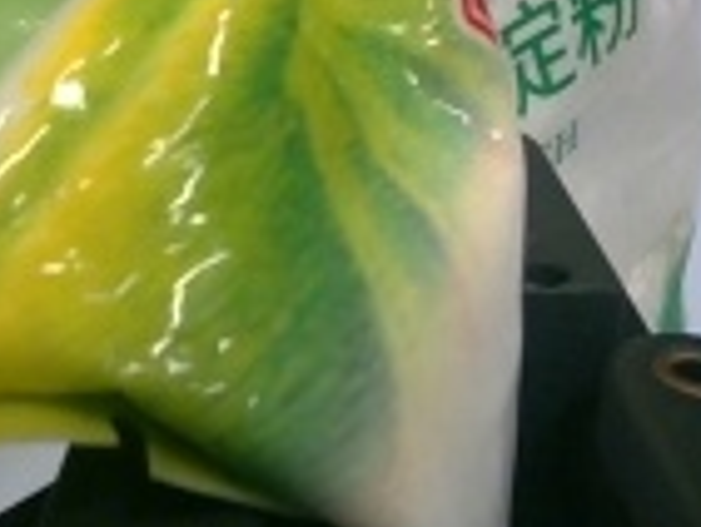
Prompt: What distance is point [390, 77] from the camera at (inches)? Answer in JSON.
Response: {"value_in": 3.0}

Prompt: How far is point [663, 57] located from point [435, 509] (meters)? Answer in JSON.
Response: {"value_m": 0.086}

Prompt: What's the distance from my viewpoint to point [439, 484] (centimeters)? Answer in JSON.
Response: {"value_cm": 7.2}

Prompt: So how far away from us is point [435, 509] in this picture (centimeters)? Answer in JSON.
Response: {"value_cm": 7.1}

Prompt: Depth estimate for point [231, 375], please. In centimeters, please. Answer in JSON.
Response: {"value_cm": 6.5}

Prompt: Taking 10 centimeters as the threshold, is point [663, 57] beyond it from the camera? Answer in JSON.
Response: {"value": true}

